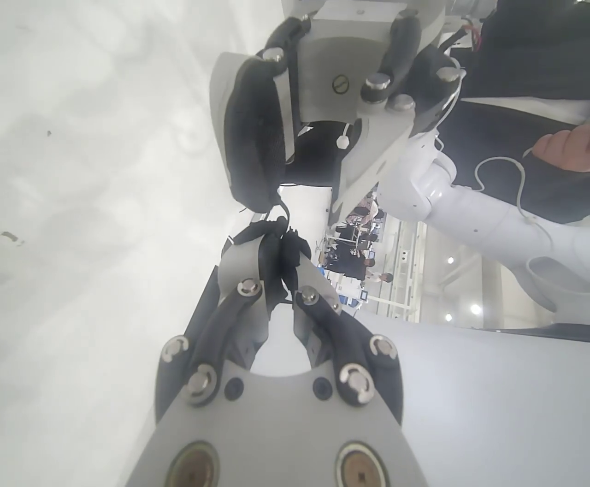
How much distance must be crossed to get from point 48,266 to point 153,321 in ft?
0.41

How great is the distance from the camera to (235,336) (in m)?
0.08

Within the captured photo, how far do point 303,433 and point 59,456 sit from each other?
0.29m

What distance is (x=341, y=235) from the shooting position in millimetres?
4410

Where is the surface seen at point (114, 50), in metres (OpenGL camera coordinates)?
(-0.142, 0.161, -0.172)

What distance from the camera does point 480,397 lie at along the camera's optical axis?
0.24 metres

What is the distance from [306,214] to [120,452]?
9.063ft

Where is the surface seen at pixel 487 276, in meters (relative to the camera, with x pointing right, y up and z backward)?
(4.107, -0.706, -4.141)

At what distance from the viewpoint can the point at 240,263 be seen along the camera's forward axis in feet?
0.34

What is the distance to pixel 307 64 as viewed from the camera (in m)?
0.10

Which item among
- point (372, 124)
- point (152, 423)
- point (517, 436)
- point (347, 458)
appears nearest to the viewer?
point (347, 458)

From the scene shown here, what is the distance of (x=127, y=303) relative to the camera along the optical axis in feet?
0.72

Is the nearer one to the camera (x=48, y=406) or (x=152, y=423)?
(x=48, y=406)

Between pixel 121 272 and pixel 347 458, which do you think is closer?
pixel 347 458

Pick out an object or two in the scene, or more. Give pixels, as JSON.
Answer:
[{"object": "zip tie", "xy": [287, 216]}]

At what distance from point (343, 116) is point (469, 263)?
234.48 inches

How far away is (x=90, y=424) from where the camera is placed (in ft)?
0.68

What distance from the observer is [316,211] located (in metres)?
3.36
